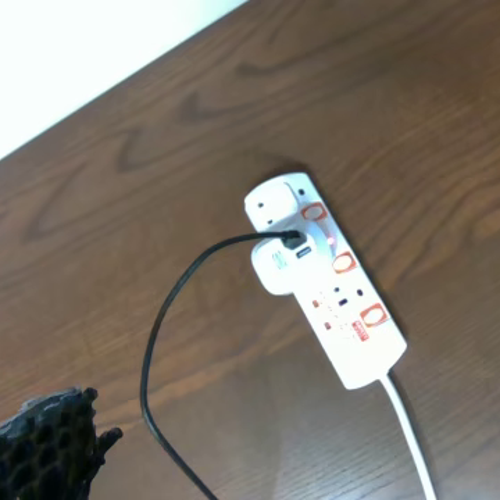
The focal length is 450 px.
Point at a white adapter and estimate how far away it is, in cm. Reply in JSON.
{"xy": [310, 268], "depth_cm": 38.4}
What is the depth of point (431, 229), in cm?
42.8
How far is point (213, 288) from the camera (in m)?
0.454
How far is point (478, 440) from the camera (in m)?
0.388
